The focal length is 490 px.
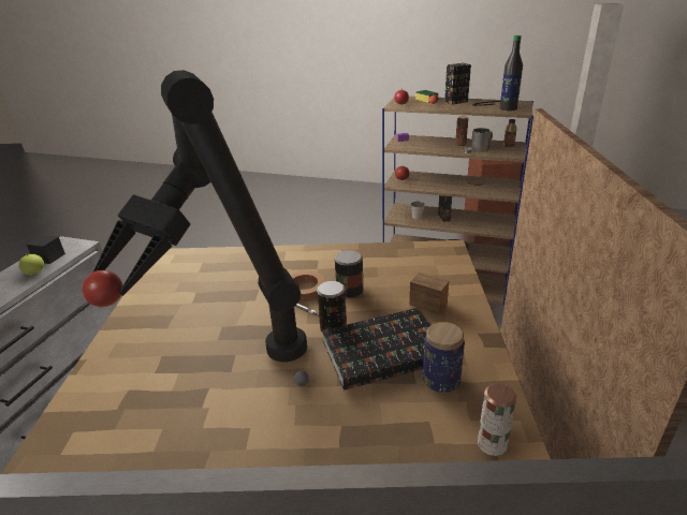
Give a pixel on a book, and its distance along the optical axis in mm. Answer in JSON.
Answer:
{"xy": [377, 348], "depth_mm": 1101}

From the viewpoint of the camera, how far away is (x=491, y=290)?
2.692 metres

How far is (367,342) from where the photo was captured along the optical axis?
1.118 meters

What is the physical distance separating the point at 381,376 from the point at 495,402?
0.955 feet

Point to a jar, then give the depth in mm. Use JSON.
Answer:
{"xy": [443, 356], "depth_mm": 965}

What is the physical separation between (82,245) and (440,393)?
131.5cm

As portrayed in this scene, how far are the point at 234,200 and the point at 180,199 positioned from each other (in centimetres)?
14.2

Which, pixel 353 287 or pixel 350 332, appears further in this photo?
pixel 353 287

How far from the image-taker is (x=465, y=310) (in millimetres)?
1255

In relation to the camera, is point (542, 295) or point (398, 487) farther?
point (542, 295)

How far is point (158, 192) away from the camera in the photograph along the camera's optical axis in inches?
38.25

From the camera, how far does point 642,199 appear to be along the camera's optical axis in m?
0.852

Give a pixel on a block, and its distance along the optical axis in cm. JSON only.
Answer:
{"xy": [428, 293], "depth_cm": 123.2}

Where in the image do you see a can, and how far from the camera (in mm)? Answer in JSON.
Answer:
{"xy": [350, 273], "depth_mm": 1280}

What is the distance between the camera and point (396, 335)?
113.5 centimetres

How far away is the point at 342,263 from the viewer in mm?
1272

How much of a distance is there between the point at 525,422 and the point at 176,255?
1.118m

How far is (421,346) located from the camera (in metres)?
1.100

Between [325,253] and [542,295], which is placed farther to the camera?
[325,253]

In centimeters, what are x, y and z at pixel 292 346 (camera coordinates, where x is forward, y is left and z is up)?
(111.7, 11.4, -20.0)

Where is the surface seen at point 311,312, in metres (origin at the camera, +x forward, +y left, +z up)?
(1.268, 0.080, -0.142)
